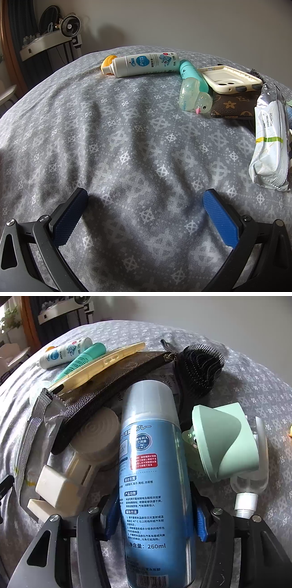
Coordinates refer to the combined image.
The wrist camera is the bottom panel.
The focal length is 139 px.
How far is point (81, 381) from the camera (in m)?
0.10
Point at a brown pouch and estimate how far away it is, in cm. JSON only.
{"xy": [109, 381], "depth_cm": 10.6}
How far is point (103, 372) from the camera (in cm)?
12.0
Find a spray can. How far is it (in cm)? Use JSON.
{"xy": [151, 476], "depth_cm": 7.8}
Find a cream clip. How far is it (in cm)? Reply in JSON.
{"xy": [64, 487], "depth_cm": 7.1}
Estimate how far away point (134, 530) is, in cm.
6.7
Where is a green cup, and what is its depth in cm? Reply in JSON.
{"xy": [223, 442], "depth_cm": 8.7}
